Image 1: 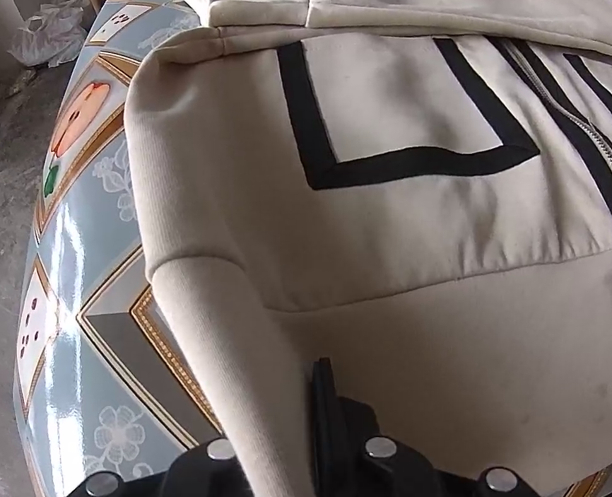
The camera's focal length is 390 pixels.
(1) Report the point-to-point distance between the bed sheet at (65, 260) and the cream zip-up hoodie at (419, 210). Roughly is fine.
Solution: about 17 centimeters
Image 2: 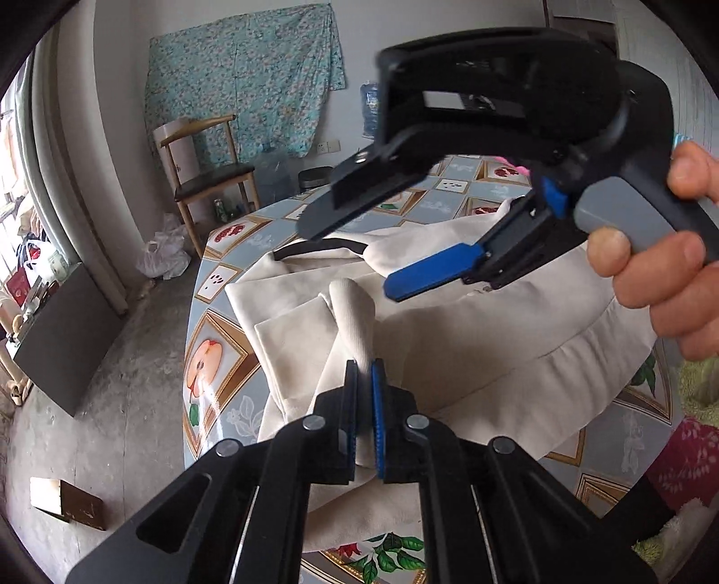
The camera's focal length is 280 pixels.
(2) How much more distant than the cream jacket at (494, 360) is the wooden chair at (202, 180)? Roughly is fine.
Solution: about 93 centimeters
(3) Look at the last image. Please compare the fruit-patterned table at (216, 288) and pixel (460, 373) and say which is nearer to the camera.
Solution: pixel (460, 373)
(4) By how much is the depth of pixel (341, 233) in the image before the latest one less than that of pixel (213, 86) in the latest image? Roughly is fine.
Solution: 101 centimeters
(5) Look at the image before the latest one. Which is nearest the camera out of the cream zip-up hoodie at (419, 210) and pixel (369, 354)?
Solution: pixel (369, 354)
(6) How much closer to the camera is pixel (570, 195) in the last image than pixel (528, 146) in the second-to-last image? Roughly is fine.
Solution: 9 centimeters
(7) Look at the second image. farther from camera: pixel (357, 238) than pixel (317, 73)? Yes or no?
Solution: no
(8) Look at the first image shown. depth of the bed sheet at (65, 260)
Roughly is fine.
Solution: about 16 centimeters
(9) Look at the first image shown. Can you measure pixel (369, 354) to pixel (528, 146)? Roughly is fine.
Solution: about 13 centimeters
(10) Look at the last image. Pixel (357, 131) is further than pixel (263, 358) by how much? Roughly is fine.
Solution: about 150 centimeters
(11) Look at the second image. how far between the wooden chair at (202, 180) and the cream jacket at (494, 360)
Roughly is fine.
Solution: about 143 centimeters
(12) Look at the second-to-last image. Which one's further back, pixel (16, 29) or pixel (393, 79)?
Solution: pixel (16, 29)
